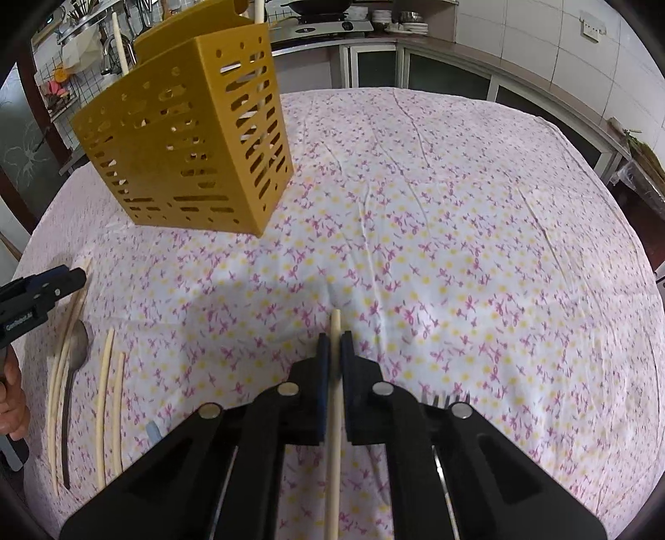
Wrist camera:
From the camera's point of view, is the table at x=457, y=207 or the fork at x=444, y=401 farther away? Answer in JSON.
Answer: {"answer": "table"}
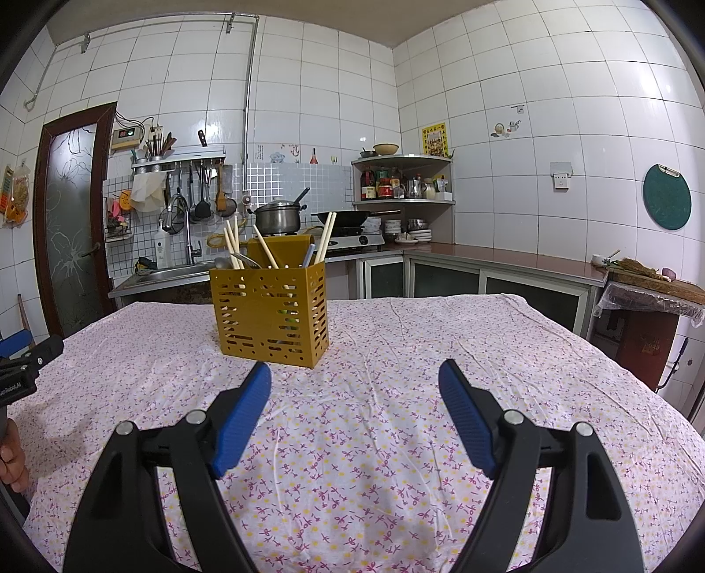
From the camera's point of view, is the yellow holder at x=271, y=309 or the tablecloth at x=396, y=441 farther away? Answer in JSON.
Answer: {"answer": "yellow holder"}
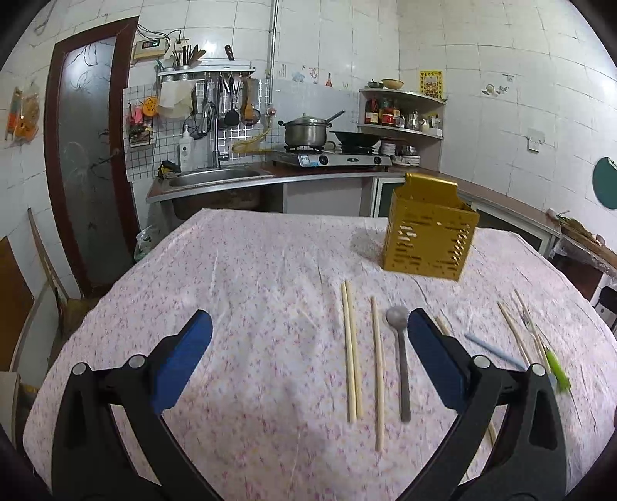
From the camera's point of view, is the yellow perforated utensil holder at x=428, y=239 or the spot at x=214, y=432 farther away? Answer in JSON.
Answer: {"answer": "yellow perforated utensil holder at x=428, y=239"}
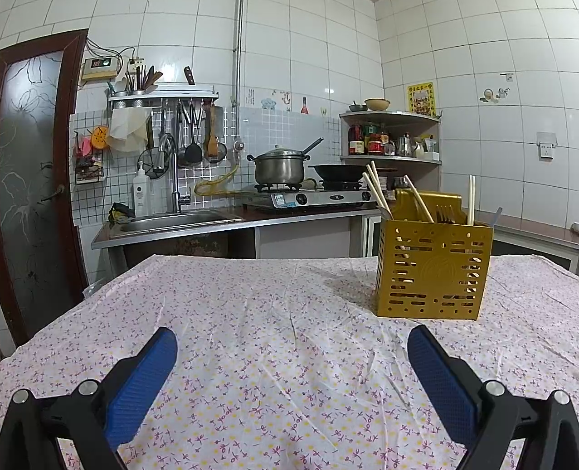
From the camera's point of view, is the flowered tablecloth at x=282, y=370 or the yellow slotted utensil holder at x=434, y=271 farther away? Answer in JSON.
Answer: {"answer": "yellow slotted utensil holder"}
